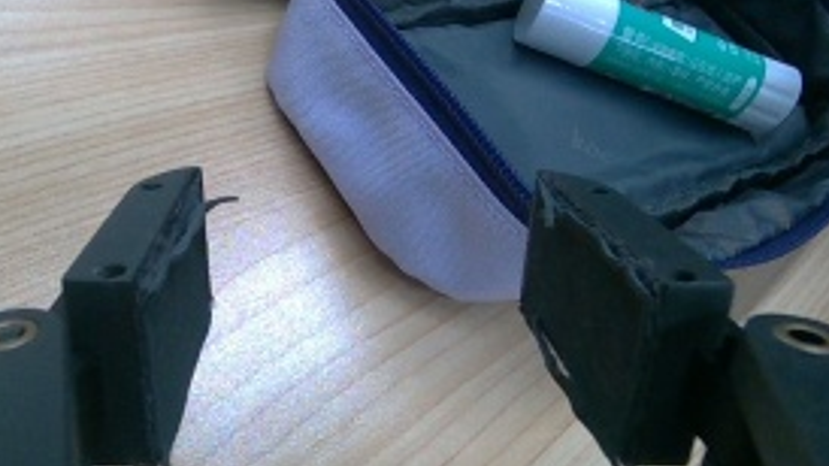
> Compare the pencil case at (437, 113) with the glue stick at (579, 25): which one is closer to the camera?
The pencil case
